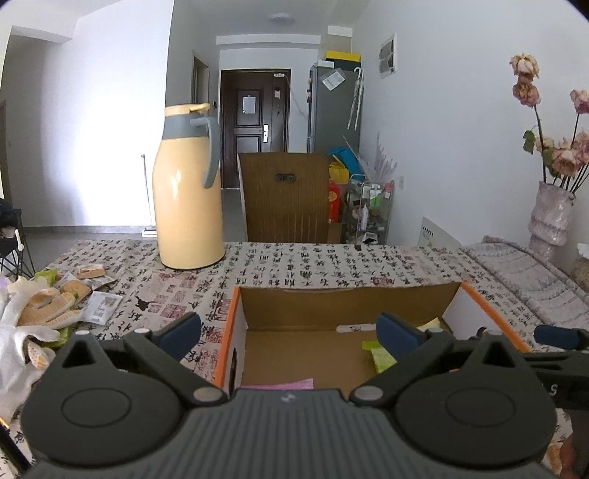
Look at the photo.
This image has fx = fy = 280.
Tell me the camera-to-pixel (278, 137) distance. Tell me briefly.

Looks like 452cm.

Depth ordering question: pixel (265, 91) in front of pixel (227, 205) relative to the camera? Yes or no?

no

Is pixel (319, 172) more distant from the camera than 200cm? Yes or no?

no

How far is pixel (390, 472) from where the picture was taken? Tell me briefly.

Maybe 3cm.

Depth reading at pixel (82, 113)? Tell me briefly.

Depth: 209cm.

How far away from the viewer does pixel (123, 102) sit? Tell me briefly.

The depth is 212cm.

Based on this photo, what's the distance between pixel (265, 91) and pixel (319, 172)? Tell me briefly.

Looks like 385cm.

